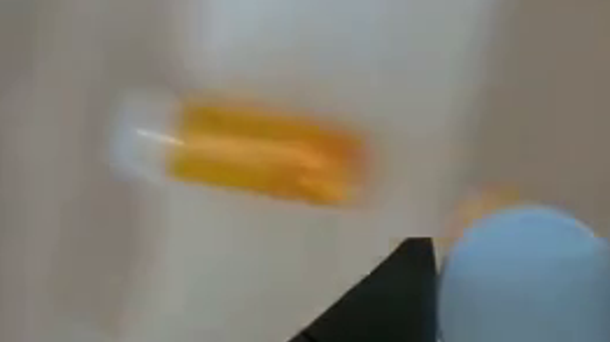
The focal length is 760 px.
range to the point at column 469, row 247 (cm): 10.2
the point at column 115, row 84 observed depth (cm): 24.7
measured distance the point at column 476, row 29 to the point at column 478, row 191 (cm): 5.0
